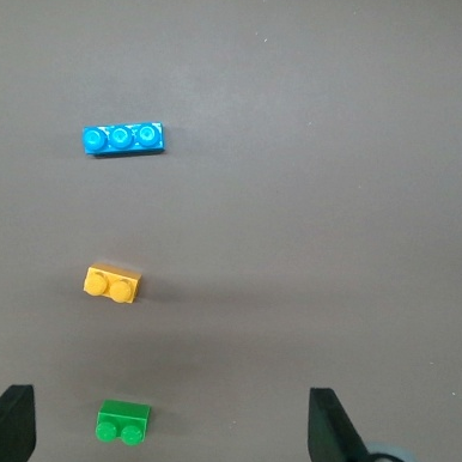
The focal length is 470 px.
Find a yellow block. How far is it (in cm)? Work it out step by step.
Pixel: (116, 283)
Edge pixels: (87, 276), (137, 290)
Span in pixels = sqrt((137 - 87)^2 + (290 - 276)^2) = 52 px
True span ≈ 6.2 cm
Distance = focal length * true span / span in pixels = 470 * 6.2 / 52 = 56.0 cm
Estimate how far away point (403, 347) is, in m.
0.623
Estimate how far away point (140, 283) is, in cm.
61.0
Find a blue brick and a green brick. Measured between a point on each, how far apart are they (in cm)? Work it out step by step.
Blue brick: pixel (134, 138), depth ≈ 54.9 cm
Green brick: pixel (121, 419), depth ≈ 58.6 cm
Offset in the image plane ≈ 35.0 cm
Depth offset = 58.6 - 54.9 = 3.7 cm
Straight-line distance = sqrt(offset in the image plane^2 + depth offset^2) = sqrt(35.0^2 + 3.7^2) = 35.2 cm
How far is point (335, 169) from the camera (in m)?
0.600
